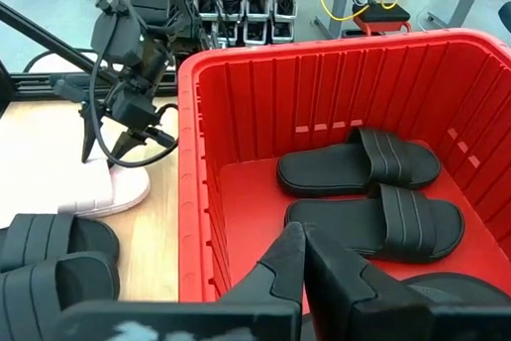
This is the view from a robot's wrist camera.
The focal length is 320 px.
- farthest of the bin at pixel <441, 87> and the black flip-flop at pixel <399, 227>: The bin.
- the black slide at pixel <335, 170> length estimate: 262 mm.
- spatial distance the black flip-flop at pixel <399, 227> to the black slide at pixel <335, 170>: 141 mm.
